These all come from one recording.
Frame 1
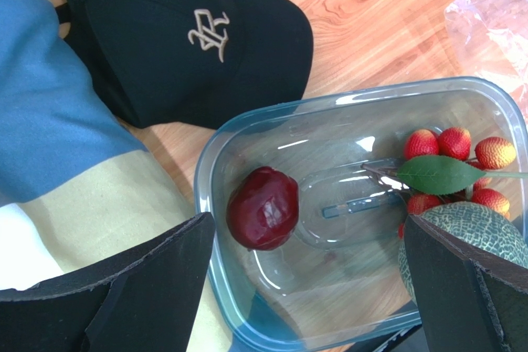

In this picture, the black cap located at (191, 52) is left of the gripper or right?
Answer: left
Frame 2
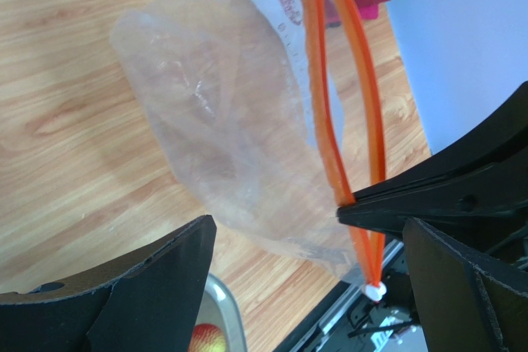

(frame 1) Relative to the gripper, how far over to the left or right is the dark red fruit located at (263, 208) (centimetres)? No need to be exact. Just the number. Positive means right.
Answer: -5
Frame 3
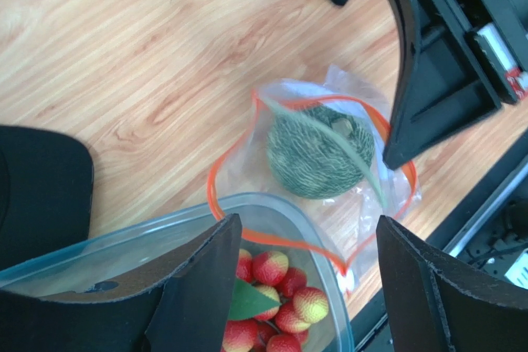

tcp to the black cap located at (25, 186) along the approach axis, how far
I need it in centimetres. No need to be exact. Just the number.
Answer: 14
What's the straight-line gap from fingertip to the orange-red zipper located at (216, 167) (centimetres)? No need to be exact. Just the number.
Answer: 31
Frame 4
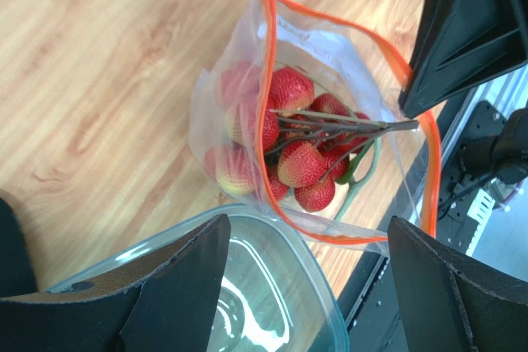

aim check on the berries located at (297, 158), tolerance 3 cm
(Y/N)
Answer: N
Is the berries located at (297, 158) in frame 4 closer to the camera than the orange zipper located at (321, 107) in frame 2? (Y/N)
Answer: N
